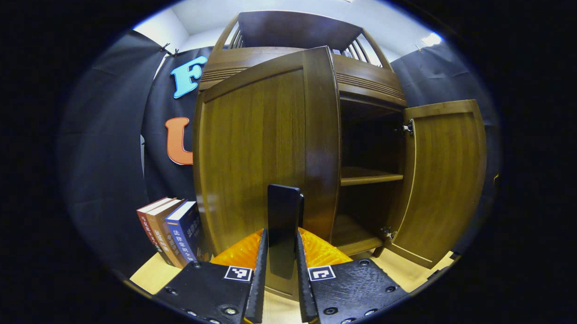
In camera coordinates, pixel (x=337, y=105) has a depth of 11.8 cm.
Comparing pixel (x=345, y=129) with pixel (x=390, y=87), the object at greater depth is pixel (x=345, y=129).
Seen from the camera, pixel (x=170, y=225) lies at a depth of 23.2 cm.
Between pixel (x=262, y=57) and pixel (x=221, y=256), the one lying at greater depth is pixel (x=262, y=57).
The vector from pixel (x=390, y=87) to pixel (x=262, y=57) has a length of 35.3 cm.
